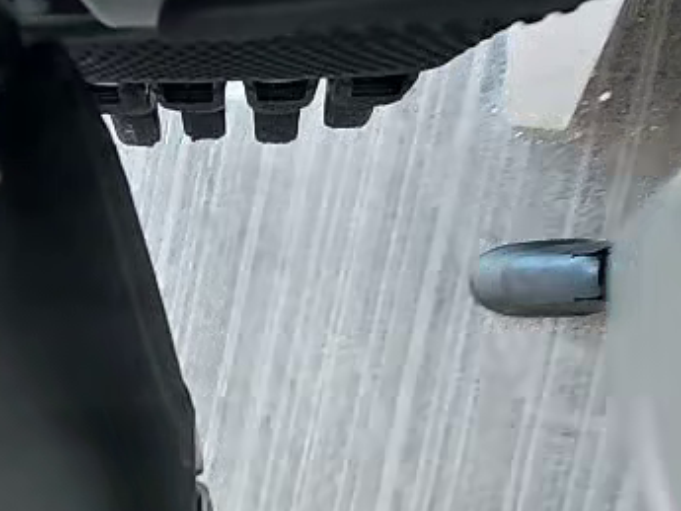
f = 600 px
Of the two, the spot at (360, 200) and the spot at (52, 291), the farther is the spot at (360, 200).
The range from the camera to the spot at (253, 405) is 68.7 centimeters.
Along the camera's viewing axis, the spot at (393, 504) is 64.6 centimeters out.
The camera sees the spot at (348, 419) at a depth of 66.3 centimeters.
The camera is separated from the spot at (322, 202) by 68.4 centimeters.
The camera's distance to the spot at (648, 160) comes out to 61.4 centimeters.
